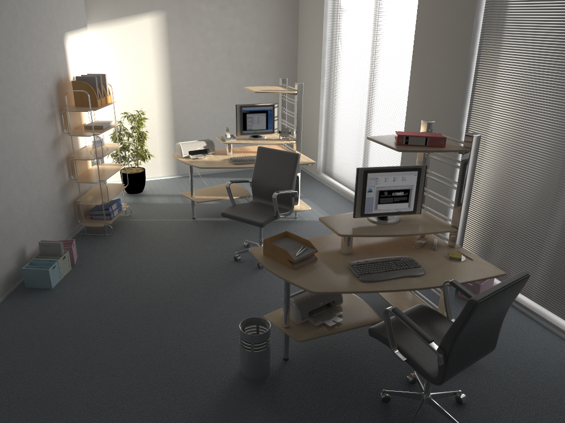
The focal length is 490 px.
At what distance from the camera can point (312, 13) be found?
271 inches

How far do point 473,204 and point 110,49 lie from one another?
4.91m

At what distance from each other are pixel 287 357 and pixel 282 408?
46cm

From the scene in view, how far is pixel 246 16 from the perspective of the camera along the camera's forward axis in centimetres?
697

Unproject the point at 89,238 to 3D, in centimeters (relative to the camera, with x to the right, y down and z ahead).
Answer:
(-210, 30, 532)

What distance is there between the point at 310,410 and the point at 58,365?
177 cm

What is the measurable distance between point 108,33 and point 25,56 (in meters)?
2.19

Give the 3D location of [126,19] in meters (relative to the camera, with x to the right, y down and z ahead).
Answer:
(-2.04, -2.51, 6.39)

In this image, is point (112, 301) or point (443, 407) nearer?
point (443, 407)

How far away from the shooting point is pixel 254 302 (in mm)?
4183

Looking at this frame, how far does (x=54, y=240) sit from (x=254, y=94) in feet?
12.5

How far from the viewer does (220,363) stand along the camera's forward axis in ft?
11.3

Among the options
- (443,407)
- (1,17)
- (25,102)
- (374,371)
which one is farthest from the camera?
(25,102)

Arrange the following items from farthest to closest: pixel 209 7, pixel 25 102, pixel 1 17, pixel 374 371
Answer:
1. pixel 209 7
2. pixel 25 102
3. pixel 1 17
4. pixel 374 371

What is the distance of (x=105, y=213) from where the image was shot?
5.45 metres

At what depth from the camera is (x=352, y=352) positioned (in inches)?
141

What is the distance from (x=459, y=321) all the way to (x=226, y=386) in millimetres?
1619

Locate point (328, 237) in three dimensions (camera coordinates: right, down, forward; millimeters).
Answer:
(344, 194, 3702)

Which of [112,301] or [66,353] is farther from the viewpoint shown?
[112,301]

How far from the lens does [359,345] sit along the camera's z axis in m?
3.66

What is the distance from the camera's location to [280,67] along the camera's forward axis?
7433 millimetres

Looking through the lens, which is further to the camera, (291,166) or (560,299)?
(291,166)

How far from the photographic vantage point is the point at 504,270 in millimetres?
4346
